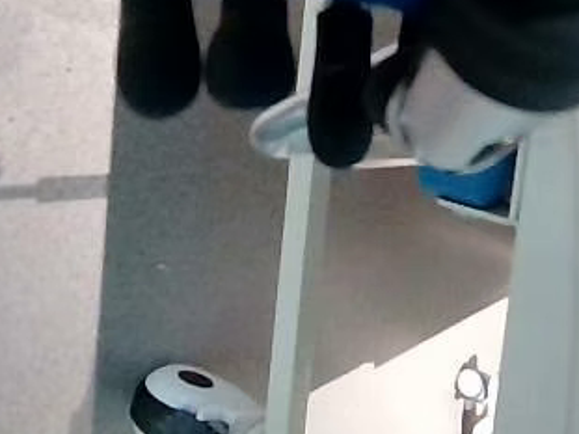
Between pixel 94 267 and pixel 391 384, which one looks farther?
pixel 391 384

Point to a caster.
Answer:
[187,412]

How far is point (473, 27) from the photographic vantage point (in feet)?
0.233

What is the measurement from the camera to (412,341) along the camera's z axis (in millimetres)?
1017

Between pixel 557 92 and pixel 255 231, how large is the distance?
2.119 ft

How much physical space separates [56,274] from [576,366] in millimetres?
469

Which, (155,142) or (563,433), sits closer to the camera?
(563,433)

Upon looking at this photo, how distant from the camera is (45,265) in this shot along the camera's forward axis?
56.0cm

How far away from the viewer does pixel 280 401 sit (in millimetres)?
555

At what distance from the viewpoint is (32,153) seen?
21.07 inches

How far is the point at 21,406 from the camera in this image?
57.0 cm

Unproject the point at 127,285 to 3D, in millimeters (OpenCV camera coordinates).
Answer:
(-166, 68, 616)

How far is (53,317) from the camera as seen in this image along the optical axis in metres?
0.573

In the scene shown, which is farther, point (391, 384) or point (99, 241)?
point (391, 384)

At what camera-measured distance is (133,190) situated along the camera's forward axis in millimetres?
602

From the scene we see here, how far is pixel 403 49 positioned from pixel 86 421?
609mm

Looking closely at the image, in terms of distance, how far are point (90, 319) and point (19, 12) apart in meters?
0.294

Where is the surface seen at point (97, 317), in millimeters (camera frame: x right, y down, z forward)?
(-190, 97, 601)
